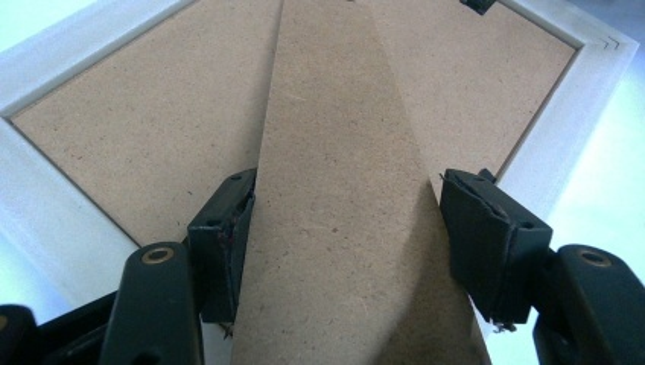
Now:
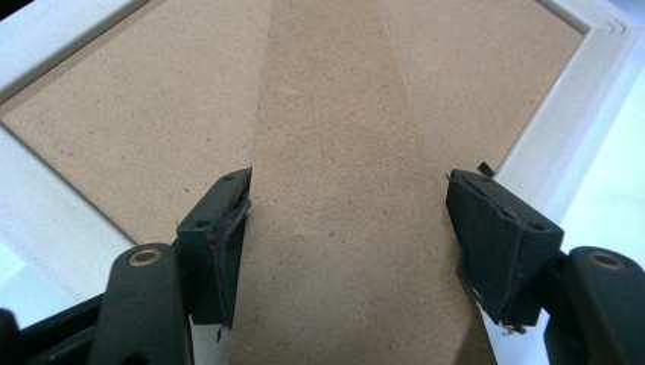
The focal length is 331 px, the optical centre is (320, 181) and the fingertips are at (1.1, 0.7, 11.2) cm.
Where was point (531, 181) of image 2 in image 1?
[534, 187]
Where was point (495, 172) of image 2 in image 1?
[496, 178]
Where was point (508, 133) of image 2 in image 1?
[508, 141]
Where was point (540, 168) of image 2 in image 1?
[543, 174]
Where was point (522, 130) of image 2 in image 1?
[522, 138]
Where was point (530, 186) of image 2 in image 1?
[533, 191]
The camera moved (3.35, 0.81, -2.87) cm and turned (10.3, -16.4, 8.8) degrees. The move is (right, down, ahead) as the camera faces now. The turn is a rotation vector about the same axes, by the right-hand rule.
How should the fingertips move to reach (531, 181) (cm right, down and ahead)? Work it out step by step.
Same point in image 1: (534, 187)
Lens distortion: small
Corrected for the turn = (534, 187) rotated by (-10.3, 16.4, -8.8) degrees = (712, 206)
Shift in x = 712 - 531 = 181 px
Pixels from centre = 712 - 320 = 392 px
Depth = (focal length * move right - pixels from centre * move ahead) / shift = (331 * 3.35 - 392 * (-2.87)) / 181 = (1108.85 - (-1125.04)) / 181 = 2233.89 / 181 = 12.3 cm
Right of the camera = (x - centre x) * depth / focal length = (531 - 320) * 12.3 / 331 = 7.8 cm
Down from the camera = (y - centre y) * depth / focal length = (181 - 181) * 12.3 / 331 = 0.0 cm
From the fingertips = (right, down, depth) - fingertips = (7.8, 0.0, 12.3) - (1.1, 0.7, 11.2) = (6.7, -0.7, 1.1) cm
If I closed now, would that point be between the fingertips? no
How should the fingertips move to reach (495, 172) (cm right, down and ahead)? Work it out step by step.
Same point in image 1: (496, 178)
Lens distortion: small
Corrected for the turn = (496, 178) rotated by (-10.3, 16.4, -8.8) degrees = (648, 202)
Shift in x = 648 - 495 = 153 px
Pixels from centre = 648 - 320 = 328 px
Depth = (focal length * move right - pixels from centre * move ahead) / shift = (331 * 3.35 - 328 * (-2.87)) / 153 = (1108.85 - (-941.36)) / 153 = 2050.21 / 153 = 13.4 cm
Right of the camera = (x - centre x) * depth / focal length = (495 - 320) * 13.4 / 331 = 7.1 cm
Down from the camera = (y - centre y) * depth / focal length = (172 - 181) * 13.4 / 331 = -0.4 cm
From the fingertips = (right, down, depth) - fingertips = (7.1, -0.4, 13.4) - (1.1, 0.7, 11.2) = (6.0, -1.1, 2.2) cm
If I closed now, would that point be between the fingertips? no
